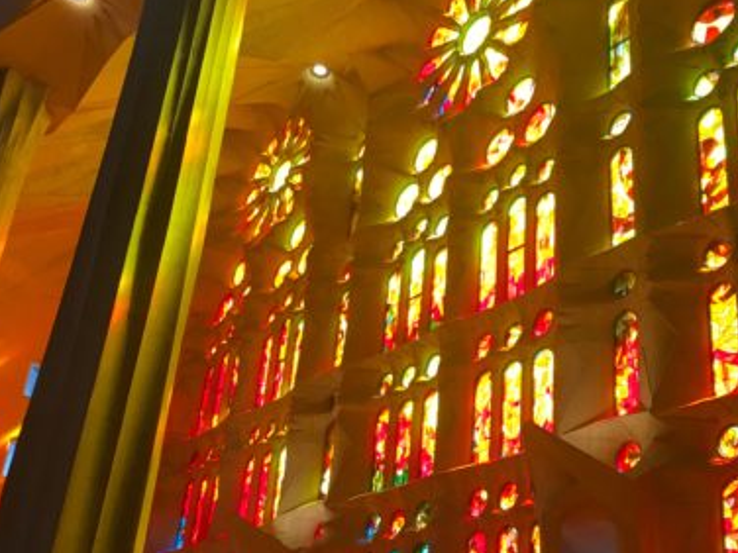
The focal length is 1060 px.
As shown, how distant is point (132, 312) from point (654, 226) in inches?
256

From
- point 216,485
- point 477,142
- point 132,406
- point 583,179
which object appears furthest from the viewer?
point 216,485

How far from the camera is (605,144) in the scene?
12.9m

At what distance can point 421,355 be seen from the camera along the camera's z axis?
14.6 m

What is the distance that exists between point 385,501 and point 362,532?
24.8 inches

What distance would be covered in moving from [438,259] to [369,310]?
1.37m

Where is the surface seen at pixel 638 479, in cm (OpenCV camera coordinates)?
(259, 195, 999)

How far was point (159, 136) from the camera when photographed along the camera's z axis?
7475mm

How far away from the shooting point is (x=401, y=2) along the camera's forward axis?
691 inches

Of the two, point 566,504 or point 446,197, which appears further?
point 446,197

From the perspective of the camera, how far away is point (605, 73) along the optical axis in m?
13.4

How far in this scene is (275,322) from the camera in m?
18.3

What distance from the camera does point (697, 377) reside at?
10.5m

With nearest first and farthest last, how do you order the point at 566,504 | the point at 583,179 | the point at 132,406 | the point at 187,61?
the point at 132,406
the point at 187,61
the point at 566,504
the point at 583,179

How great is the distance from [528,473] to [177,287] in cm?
561

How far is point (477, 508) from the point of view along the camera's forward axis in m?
12.4

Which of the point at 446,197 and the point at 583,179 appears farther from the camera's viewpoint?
the point at 446,197

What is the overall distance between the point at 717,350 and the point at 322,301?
7705 mm

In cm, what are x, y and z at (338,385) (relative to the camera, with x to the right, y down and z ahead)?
(-45, 161, 1566)

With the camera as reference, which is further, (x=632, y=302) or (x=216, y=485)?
(x=216, y=485)

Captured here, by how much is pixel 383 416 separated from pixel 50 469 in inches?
358

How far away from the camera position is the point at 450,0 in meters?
17.3

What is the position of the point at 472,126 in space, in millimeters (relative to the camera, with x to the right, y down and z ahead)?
(1491, -2163, 15334)
